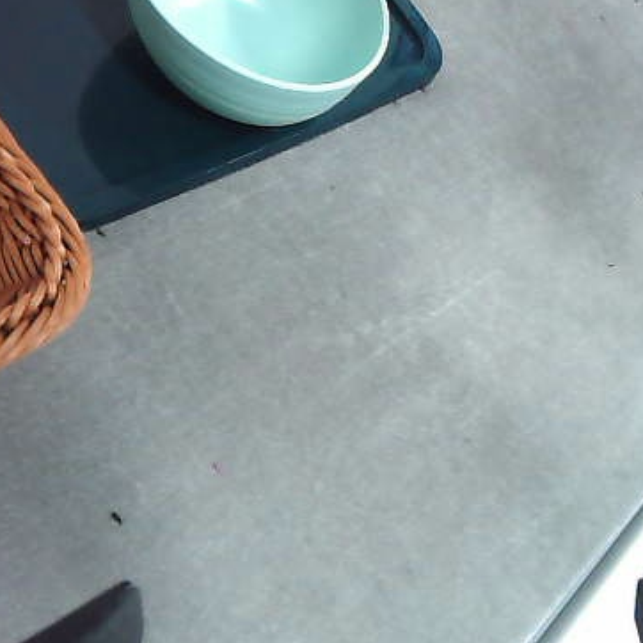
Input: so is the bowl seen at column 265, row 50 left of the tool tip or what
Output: yes
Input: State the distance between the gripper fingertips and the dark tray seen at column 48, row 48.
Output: About 33.5 cm from the dark tray seen at column 48, row 48.
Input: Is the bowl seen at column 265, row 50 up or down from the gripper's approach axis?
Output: To aim directly at the bowl seen at column 265, row 50, the end effector must shift, in its own frame, up.
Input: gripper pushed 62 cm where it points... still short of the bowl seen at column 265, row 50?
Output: no
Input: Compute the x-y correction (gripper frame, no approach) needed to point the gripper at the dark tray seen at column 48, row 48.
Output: To line the gripper up with the dark tray seen at column 48, row 48 in its own frame, it should move 15.2 cm to the left and 9.4 cm up.
